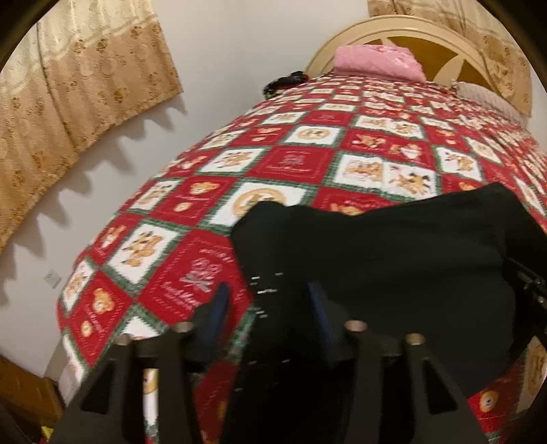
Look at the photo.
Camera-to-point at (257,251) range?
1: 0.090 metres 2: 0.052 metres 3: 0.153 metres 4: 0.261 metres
3
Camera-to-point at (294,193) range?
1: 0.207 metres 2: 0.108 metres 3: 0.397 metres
1
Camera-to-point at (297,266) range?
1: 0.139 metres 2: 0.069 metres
1
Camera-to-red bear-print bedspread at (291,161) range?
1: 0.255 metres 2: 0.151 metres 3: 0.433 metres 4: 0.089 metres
1
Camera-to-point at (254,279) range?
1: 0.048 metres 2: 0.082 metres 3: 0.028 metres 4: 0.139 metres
4
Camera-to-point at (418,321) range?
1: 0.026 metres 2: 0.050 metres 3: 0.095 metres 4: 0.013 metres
3
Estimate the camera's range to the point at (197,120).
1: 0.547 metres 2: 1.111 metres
2
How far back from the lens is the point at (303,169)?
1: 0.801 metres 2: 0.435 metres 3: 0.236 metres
3
